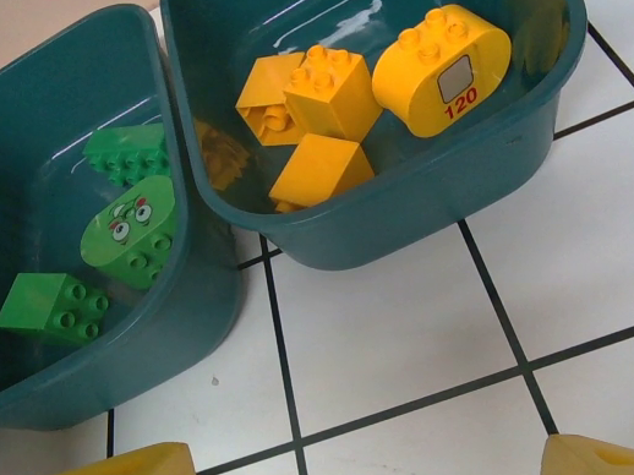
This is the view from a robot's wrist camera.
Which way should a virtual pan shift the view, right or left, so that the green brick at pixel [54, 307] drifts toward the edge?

right

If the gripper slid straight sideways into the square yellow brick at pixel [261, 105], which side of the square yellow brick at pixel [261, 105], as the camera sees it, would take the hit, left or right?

right

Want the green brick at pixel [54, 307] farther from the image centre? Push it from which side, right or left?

right

